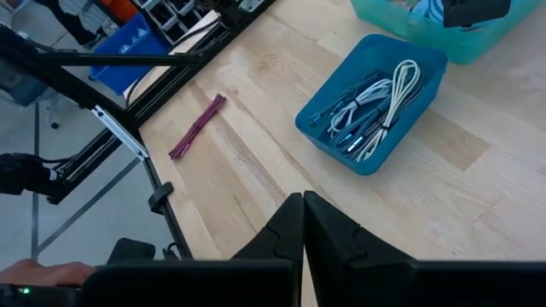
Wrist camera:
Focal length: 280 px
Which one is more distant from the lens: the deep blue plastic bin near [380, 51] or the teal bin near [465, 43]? The deep blue plastic bin.
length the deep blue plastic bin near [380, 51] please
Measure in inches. Approximately 7.6 inches.
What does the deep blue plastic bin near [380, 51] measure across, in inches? Approximately 5.3 inches.
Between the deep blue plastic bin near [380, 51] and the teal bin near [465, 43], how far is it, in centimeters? Approximately 11.1 centimeters.
